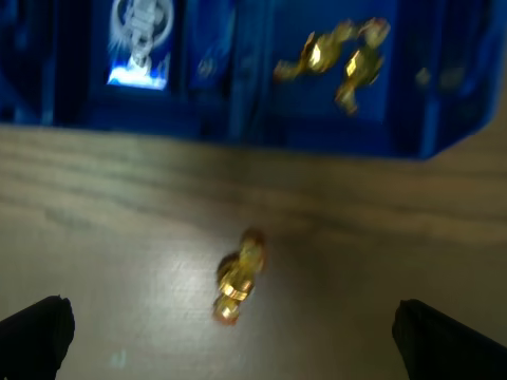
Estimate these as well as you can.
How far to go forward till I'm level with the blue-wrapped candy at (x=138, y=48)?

0.119 m

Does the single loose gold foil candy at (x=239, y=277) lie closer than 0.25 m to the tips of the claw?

yes

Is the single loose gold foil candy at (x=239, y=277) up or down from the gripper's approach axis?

down

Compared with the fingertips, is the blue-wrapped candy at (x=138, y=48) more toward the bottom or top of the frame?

top

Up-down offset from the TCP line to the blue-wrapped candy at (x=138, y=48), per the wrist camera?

up by 0.056 m

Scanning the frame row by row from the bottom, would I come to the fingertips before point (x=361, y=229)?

yes

